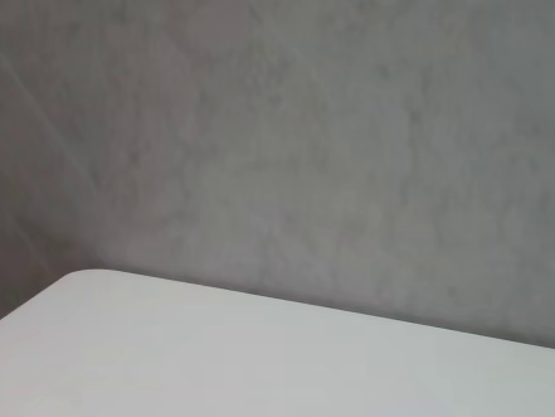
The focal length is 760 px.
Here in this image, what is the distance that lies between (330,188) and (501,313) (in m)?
0.156

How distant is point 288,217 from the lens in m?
0.575

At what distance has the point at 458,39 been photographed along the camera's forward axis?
1.713 ft

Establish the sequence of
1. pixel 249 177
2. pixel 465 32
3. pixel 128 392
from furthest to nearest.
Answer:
pixel 249 177
pixel 465 32
pixel 128 392

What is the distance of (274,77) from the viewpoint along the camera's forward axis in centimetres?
55.1

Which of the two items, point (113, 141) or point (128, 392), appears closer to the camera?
point (128, 392)

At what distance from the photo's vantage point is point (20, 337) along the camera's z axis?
1.643 feet

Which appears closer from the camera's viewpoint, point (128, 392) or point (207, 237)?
point (128, 392)

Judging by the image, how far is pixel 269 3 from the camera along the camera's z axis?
540 mm

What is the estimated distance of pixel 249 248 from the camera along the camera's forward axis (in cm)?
58.7

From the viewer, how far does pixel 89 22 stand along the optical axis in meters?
0.567

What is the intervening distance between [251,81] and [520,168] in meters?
0.202

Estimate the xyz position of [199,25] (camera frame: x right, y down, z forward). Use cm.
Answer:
(-5.6, -13.2, 55.3)

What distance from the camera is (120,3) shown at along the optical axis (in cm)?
56.0

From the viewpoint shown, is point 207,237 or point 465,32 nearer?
point 465,32

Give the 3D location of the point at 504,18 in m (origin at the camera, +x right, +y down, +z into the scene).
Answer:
(0.154, -0.129, 0.514)

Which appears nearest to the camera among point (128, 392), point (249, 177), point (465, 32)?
point (128, 392)

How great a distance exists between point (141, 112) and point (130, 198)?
0.067m

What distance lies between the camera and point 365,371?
49.9 cm

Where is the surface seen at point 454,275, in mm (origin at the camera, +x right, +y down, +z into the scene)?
(131, 49, 562)

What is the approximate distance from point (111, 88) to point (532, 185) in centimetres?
31.5

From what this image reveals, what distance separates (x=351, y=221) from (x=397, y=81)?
10.8cm

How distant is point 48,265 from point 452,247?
0.316 meters
